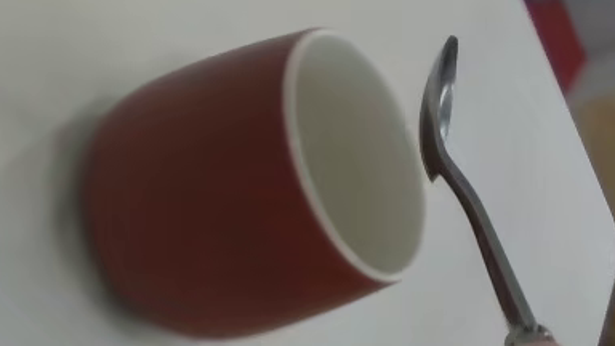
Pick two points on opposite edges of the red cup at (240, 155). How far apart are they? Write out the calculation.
Actual size ≈ 8.5 cm
Edge pixels: (208, 58), (296, 321)
Size in the image = √((296 − 208)² + (321 − 58)²) = 277 px
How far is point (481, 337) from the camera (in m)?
0.552
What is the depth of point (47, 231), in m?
0.312
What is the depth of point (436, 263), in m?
0.527
